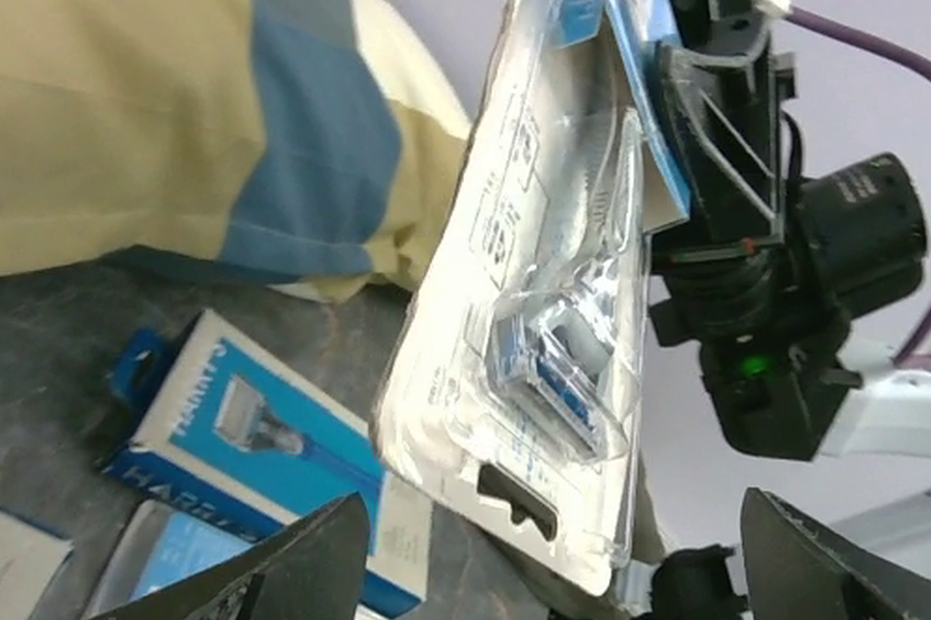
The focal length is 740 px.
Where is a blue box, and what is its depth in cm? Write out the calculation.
Position in the image: (236, 441)
Edge pixels: (115, 370), (428, 529)
Size in pixels = √((428 − 115)² + (529 − 370)²) = 351 px
Physical size ≈ 20.7 cm
Distance = focal length × physical size / size in pixels = 740 × 20.7 / 351 = 43.6 cm
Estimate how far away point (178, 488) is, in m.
0.366
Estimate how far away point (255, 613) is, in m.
0.092
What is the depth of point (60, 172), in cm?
27.5
